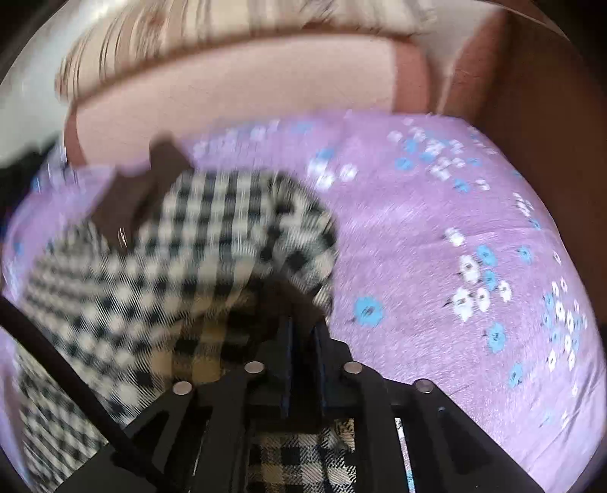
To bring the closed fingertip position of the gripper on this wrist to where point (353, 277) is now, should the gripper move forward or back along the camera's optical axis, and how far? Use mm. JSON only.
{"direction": "forward", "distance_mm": 46}

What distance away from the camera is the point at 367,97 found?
35.6 centimetres

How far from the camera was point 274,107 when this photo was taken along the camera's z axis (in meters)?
0.34

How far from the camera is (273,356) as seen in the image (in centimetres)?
8.4

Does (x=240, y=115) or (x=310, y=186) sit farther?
(x=240, y=115)

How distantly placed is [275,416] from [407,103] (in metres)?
0.55

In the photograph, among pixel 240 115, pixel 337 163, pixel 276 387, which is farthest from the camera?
pixel 240 115

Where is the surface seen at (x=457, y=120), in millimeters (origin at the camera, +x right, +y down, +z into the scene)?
(344, -305, 352)

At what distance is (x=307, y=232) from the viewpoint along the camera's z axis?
163 mm

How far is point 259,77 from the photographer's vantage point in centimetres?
30.0

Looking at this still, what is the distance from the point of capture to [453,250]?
18.2cm

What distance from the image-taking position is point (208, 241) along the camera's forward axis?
0.18 meters

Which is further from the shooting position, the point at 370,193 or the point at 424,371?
the point at 370,193

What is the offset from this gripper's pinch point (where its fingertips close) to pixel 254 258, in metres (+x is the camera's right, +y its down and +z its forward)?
(-0.032, -0.038, 0.032)

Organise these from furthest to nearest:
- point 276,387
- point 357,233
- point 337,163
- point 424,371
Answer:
point 337,163, point 357,233, point 424,371, point 276,387

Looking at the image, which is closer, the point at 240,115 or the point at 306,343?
the point at 306,343

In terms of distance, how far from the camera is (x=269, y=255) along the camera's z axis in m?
0.16

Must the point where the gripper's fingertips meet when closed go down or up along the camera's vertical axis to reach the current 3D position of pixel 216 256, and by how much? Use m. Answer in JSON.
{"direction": "up", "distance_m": 0.040}

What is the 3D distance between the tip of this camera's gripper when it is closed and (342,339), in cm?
3.9

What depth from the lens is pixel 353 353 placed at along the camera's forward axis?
5.72 inches

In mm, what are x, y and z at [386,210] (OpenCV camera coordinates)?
(82, -48, 208)

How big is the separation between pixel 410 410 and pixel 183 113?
1.529 ft

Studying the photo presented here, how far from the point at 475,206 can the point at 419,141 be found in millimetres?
137

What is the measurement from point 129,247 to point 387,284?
0.23 meters

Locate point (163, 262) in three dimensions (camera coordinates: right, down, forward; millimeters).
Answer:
(-111, 1, 169)

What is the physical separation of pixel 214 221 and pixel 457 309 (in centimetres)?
21.7

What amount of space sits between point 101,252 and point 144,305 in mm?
99
